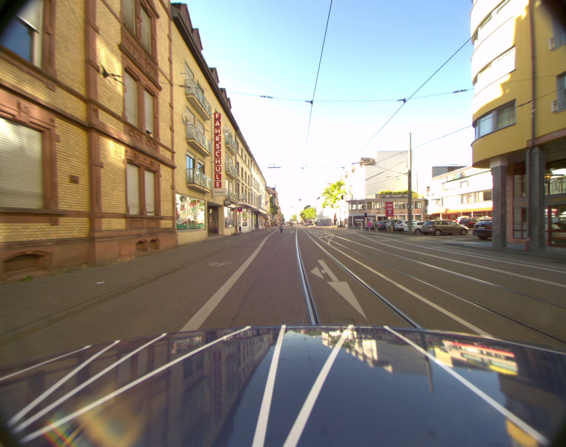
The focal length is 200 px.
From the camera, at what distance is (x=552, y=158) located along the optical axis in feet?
37.3

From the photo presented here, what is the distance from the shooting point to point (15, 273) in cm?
484

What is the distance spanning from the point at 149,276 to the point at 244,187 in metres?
24.7

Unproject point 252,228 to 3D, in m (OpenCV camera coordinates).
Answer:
(-5.96, 0.49, 37.84)

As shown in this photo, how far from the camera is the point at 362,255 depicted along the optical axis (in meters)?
10.1

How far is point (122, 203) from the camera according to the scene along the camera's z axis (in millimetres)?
7657

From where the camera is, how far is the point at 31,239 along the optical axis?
5028mm

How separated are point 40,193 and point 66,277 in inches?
94.4

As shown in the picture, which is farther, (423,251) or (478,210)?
(478,210)

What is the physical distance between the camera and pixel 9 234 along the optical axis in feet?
15.2

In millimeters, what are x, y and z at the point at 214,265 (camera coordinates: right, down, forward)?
(-2843, 1638, 8100)

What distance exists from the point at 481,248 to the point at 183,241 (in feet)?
58.0

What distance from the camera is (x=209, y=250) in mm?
11773

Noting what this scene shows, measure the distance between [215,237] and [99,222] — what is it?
1224cm

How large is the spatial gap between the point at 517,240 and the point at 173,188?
828 inches

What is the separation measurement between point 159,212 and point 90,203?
3.38 m

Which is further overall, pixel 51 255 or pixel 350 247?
pixel 350 247

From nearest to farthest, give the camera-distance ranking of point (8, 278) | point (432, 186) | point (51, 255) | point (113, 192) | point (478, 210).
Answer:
1. point (8, 278)
2. point (51, 255)
3. point (113, 192)
4. point (478, 210)
5. point (432, 186)

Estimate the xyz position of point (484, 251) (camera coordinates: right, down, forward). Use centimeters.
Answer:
(1119, 143, 1111)

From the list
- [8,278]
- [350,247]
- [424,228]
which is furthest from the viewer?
[424,228]

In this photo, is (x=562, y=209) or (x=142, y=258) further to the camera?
(x=562, y=209)

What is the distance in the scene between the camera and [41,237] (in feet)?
17.3

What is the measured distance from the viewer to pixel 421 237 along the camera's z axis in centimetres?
1985
